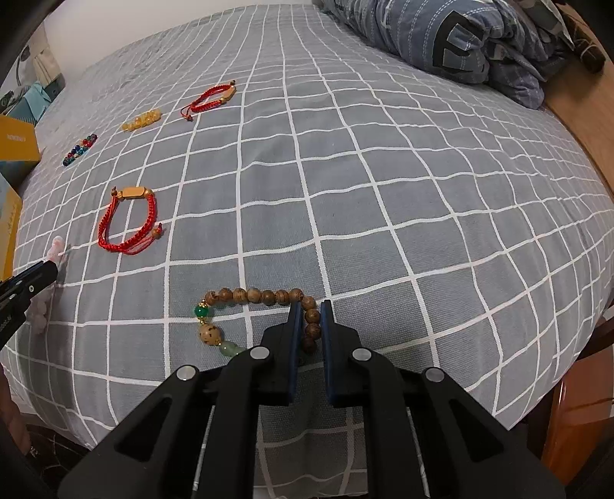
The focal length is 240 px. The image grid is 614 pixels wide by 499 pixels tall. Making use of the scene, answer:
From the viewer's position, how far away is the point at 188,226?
146 millimetres

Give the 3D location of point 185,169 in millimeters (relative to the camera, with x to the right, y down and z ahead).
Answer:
(-109, -68, 172)

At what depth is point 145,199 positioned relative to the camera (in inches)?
6.18

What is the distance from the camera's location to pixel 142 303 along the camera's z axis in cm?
11.7

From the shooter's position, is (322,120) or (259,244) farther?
(322,120)

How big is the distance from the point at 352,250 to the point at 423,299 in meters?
0.051

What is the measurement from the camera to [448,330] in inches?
4.39

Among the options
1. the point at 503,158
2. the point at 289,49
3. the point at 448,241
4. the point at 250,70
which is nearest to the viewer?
the point at 448,241

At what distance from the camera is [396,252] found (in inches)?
5.40

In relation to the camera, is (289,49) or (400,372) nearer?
(400,372)

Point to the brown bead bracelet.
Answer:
[265,307]

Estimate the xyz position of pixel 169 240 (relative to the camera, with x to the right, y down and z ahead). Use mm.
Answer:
(-98, -6, 140)

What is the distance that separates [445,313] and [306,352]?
0.081 m

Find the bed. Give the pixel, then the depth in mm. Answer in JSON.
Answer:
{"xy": [384, 173], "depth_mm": 167}

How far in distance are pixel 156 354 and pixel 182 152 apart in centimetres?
17.2

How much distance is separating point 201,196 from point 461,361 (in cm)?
20.2

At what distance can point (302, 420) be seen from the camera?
94 mm

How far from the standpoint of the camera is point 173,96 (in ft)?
0.829

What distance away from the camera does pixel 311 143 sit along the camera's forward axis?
185 millimetres
